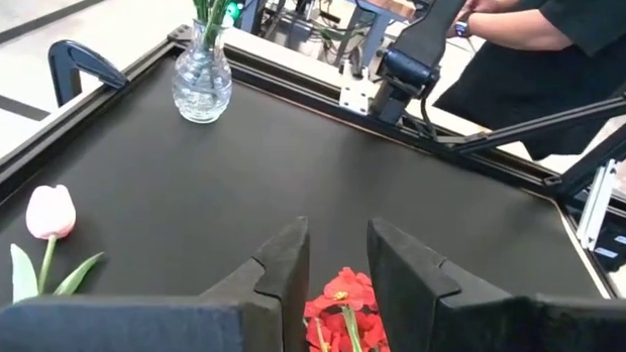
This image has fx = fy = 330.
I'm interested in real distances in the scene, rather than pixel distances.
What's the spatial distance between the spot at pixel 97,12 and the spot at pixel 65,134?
233.3cm
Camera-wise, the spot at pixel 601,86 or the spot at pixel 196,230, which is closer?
the spot at pixel 196,230
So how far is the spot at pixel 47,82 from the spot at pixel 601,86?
207.6cm
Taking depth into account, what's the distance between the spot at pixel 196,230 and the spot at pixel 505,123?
77.8cm
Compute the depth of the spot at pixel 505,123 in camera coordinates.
79.8cm
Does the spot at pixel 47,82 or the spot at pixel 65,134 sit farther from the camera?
the spot at pixel 47,82
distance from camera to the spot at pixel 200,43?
36.7cm
